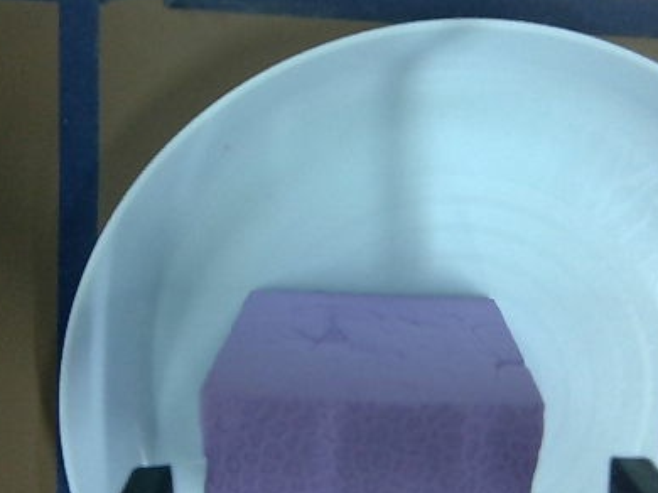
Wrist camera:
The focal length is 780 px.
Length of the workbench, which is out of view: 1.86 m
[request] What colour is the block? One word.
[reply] Purple
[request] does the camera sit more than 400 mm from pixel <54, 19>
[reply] no
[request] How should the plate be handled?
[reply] Keep it level when lifting so the block doesn't slide off.
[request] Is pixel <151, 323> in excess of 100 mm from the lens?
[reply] yes
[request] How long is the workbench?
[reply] 1.86 m
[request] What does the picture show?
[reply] A block with a textured side sits on a round plate, on a brown surface marked with dark blue strips.
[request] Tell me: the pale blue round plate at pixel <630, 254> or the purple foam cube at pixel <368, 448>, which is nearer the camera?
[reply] Closer: the purple foam cube
